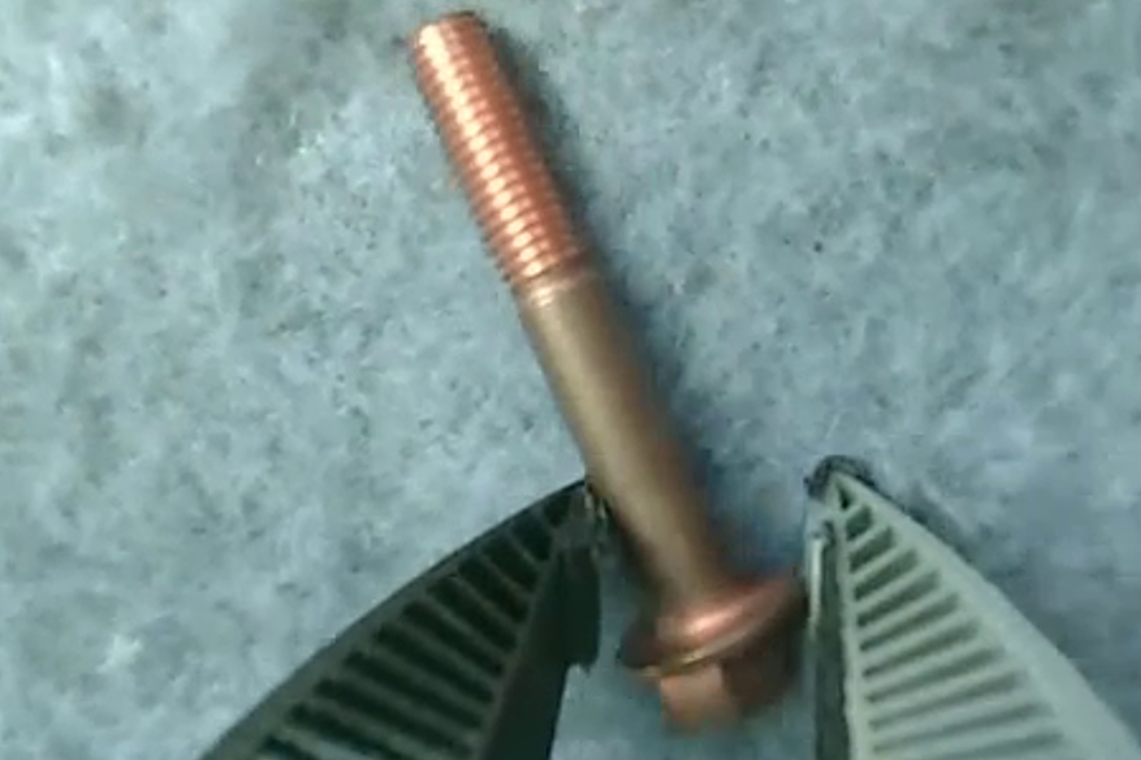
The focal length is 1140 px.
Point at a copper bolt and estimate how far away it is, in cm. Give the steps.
Pixel: (715, 649)
Edges: (445, 149), (758, 705)
Span in pixels = √((758 - 445)² + (705 - 149)²) = 638 px
Actual span ≈ 6.9 cm
Distance = focal length · actual span / span in pixels = 1140 · 6.9 / 638 = 12.3 cm
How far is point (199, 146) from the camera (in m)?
0.128
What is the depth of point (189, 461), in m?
0.134
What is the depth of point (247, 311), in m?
0.131
